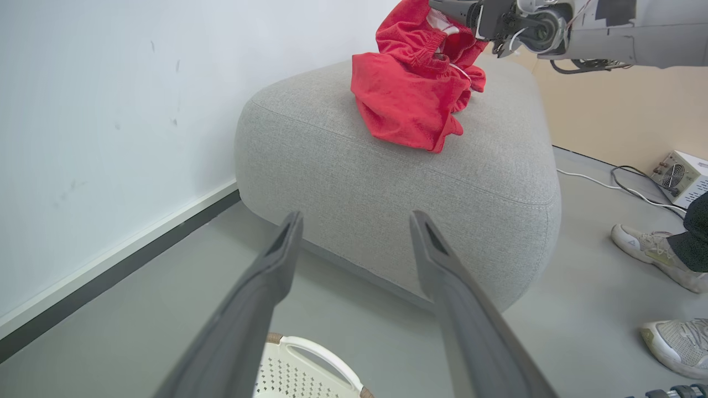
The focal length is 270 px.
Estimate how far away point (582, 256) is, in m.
0.737
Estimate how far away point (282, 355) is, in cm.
33.6
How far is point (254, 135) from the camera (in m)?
0.435
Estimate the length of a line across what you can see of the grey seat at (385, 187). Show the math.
Actual size ≈ 52.5 cm
Endpoints: (241, 194), (557, 179)
Size in pixels = √((557 − 241)² + (194 − 179)²) = 316 px
